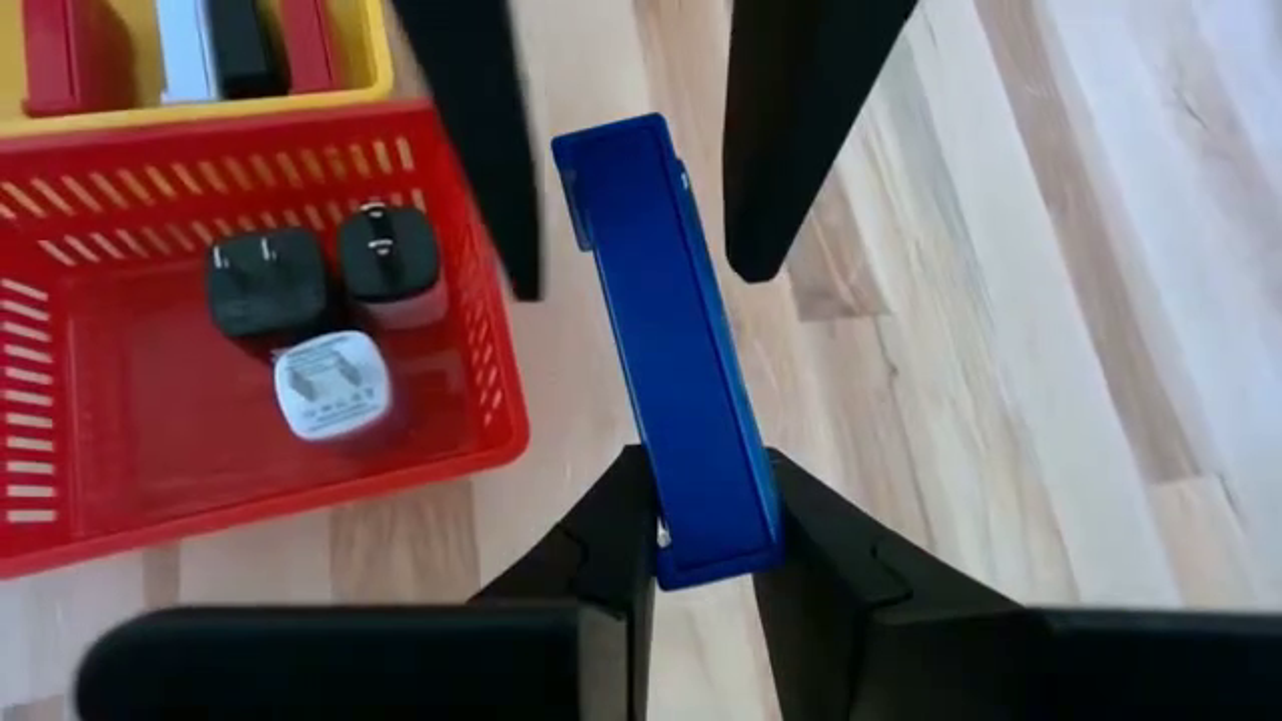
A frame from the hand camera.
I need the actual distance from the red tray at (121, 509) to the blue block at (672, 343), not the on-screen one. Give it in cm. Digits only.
20.9
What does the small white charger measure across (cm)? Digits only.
3.1
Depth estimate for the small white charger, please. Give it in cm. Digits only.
18.7
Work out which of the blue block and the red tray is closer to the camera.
blue block
